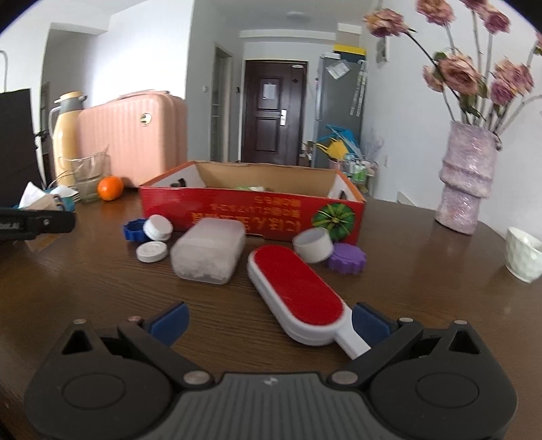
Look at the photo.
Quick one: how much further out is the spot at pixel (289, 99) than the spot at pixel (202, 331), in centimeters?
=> 390.2 cm.
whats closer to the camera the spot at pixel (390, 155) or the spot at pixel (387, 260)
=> The spot at pixel (387, 260).
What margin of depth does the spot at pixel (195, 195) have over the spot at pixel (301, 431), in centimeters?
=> 29.4 cm.
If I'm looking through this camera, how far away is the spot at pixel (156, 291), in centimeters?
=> 24.2 cm.
